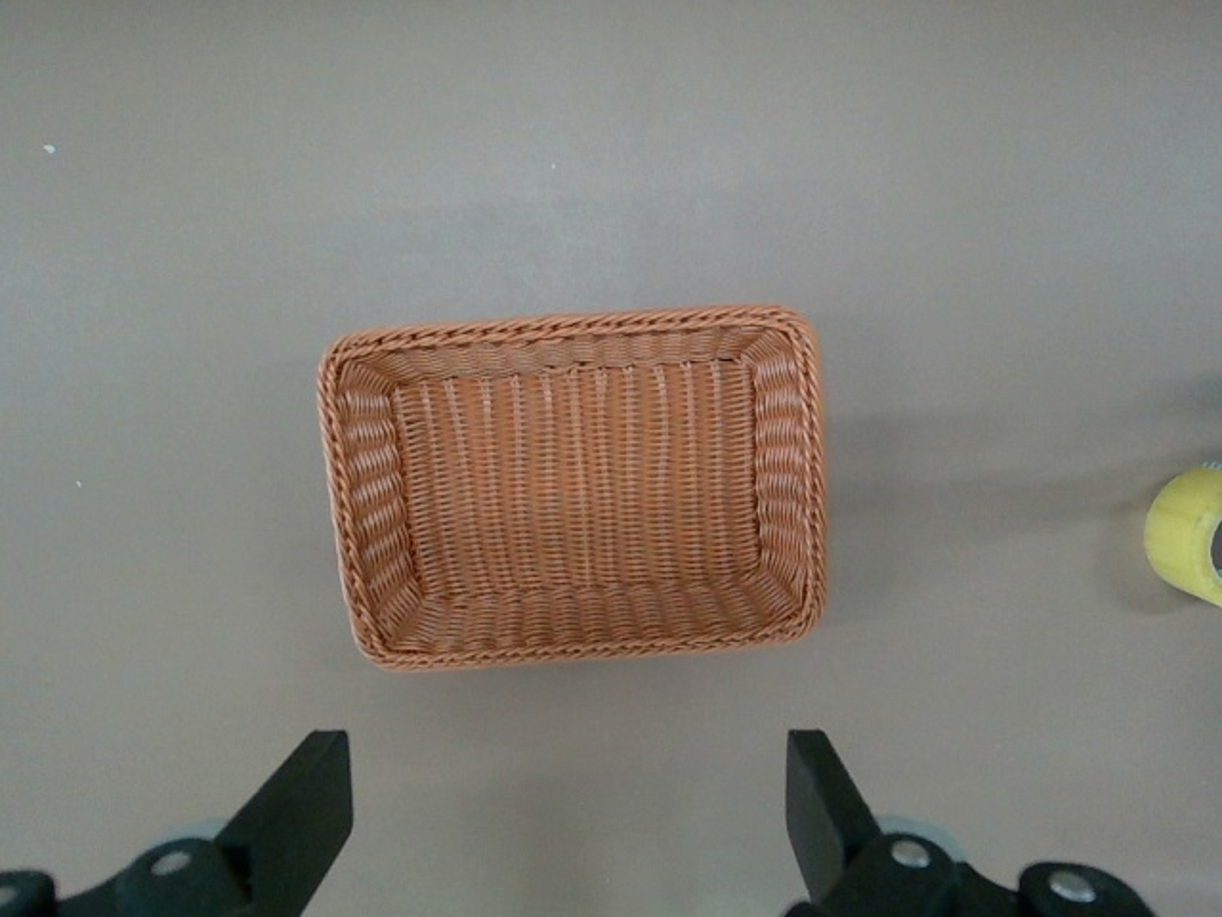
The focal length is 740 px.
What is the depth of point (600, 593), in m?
0.582
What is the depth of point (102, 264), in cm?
54.1
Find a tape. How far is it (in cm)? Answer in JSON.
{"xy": [1186, 511], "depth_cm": 55.9}
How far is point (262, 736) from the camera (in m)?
0.598
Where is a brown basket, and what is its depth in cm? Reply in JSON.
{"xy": [562, 486], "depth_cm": 57.4}
